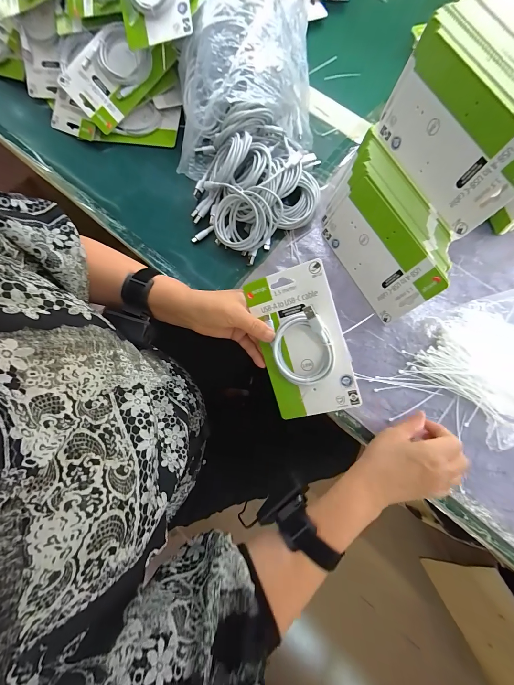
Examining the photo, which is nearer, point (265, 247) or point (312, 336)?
point (312, 336)

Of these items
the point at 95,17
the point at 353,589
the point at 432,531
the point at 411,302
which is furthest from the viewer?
the point at 353,589

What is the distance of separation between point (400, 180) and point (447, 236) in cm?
9.5

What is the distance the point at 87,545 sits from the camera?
0.176 m

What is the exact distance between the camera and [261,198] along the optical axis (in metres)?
0.393

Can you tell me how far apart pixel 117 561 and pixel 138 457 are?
68 millimetres

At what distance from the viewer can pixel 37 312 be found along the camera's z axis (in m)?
0.211

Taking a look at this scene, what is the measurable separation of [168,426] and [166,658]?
184 mm

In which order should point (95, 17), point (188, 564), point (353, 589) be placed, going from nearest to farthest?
point (188, 564), point (95, 17), point (353, 589)

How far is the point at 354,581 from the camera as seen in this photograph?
0.965 meters

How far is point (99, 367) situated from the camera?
9.52 inches

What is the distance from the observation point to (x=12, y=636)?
14.1cm

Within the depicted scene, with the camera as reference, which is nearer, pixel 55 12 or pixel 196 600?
pixel 196 600

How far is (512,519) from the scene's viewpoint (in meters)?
0.343

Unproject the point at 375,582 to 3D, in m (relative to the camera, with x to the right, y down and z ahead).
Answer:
(0.404, 0.815, 0.937)

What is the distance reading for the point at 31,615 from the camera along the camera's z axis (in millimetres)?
149

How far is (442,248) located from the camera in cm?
33.1

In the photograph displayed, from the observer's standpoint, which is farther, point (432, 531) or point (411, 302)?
point (432, 531)

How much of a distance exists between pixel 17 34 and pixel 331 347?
2.531 feet

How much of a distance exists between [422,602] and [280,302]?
114.0cm

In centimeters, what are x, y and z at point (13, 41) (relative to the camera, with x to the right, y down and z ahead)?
(-44.0, -54.4, 49.8)

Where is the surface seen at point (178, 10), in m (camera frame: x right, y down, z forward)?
(-0.113, -0.475, 0.394)

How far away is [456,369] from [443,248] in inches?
6.38
